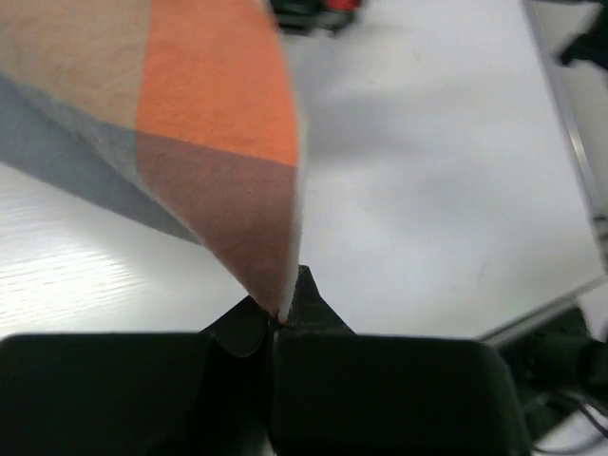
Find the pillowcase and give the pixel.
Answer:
(214,124)

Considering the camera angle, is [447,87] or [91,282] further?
[447,87]

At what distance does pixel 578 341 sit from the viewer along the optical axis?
1.292ft

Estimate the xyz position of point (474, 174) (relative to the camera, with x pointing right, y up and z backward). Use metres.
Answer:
(0.207, 0.069, -0.451)

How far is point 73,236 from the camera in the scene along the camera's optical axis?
0.907ft

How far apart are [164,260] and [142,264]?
0.056ft

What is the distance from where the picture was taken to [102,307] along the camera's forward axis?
0.275 meters

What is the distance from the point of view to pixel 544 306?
0.461 meters

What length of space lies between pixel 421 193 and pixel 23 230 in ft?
1.199

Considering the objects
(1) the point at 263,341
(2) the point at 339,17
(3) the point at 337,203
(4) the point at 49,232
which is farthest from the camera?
(3) the point at 337,203

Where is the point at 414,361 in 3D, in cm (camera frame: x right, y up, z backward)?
(1.0, -1.1, -3.3)

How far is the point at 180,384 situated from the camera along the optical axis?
0.109 ft

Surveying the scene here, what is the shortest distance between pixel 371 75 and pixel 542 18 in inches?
14.37

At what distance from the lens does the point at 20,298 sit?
0.843 ft

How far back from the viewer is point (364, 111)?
400 mm

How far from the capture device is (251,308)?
0.318 ft

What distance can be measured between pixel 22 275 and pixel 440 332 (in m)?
0.374

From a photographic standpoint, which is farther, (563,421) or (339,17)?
(563,421)
